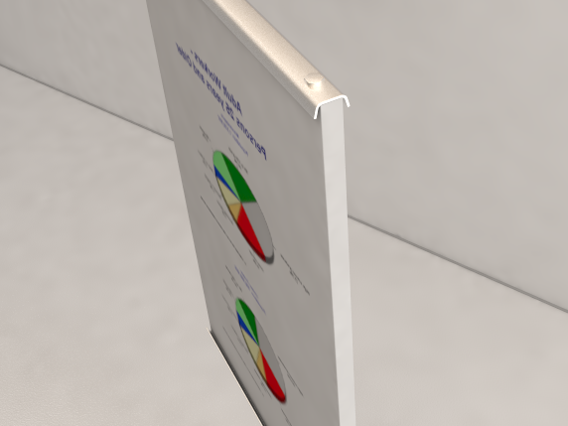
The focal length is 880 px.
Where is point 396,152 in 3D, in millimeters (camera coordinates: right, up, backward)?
(440, 238, -3476)

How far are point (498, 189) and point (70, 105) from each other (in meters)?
2.48

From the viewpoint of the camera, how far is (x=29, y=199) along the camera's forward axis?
415 centimetres

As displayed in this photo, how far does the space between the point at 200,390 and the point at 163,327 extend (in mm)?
355

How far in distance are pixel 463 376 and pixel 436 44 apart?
46.7 inches

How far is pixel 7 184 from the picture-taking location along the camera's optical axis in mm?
4251

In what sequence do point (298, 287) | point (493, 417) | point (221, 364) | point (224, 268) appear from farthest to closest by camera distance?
point (221, 364)
point (493, 417)
point (224, 268)
point (298, 287)

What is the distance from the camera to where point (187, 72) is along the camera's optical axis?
144 cm

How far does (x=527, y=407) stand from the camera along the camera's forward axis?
10.2 ft

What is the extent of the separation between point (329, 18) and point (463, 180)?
31.0 inches

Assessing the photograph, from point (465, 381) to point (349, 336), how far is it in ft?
6.89

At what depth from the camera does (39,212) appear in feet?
13.4

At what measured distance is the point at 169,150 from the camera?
4.35 metres

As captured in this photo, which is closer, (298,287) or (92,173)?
(298,287)

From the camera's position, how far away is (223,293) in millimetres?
1813

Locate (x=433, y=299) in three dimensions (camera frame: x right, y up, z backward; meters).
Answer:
(0.58, -0.34, -3.51)

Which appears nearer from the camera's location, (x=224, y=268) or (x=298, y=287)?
(x=298, y=287)

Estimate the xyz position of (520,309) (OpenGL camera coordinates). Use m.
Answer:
(0.90, -0.37, -3.44)

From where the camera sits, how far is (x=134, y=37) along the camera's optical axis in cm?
410

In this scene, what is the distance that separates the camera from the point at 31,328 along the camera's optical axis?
354 cm

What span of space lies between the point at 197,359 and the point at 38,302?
0.77m

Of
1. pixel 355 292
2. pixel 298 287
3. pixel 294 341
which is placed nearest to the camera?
pixel 298 287

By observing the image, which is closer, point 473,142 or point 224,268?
point 224,268
